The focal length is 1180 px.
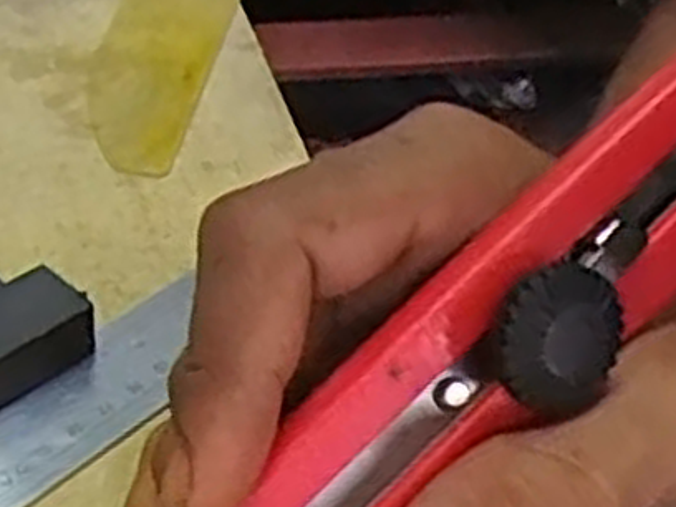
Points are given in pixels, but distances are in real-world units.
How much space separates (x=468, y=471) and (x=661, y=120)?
0.063 metres

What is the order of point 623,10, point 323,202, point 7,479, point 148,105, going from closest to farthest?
point 323,202 < point 7,479 < point 148,105 < point 623,10

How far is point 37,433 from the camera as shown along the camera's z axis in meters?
0.275

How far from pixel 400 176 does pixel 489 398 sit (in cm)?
3.6

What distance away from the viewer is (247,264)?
0.549 feet

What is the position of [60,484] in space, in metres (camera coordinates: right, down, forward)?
(-0.063, 0.053, 0.266)

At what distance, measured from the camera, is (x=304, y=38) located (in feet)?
3.739

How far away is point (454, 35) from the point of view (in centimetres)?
121.5

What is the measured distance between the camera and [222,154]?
36.9 centimetres

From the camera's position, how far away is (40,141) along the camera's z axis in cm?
36.4

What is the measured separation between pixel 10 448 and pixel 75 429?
0.64 inches

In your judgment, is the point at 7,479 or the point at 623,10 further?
the point at 623,10

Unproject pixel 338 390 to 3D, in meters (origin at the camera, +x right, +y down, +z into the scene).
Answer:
(0.000, 0.020, 0.174)

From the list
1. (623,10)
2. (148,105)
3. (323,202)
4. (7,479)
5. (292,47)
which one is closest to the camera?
(323,202)

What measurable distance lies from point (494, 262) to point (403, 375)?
0.072 ft

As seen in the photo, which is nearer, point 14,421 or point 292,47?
point 14,421

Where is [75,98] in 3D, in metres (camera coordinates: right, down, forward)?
(-0.086, -0.051, 0.382)

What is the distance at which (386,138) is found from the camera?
18.8 cm

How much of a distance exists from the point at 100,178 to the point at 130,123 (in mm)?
29

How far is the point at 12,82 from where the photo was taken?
0.387m

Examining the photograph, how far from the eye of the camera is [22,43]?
40.5cm

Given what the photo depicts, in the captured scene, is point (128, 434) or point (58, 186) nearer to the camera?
point (128, 434)

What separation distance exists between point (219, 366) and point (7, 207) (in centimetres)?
19.2
